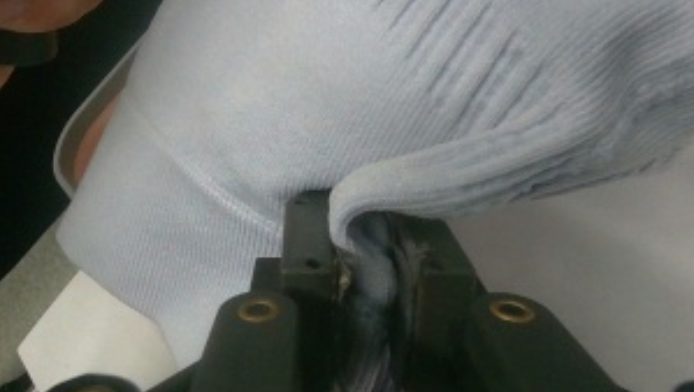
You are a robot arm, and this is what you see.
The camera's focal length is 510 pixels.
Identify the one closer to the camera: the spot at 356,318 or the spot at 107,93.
the spot at 356,318
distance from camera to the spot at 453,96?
about 90 mm
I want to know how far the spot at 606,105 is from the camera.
about 86 mm
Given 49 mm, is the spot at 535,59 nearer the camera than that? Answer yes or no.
no
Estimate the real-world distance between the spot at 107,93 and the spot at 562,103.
about 282 mm
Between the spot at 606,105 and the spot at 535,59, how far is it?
about 14 mm
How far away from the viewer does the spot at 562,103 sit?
about 86 mm
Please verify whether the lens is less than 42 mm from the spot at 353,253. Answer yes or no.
no
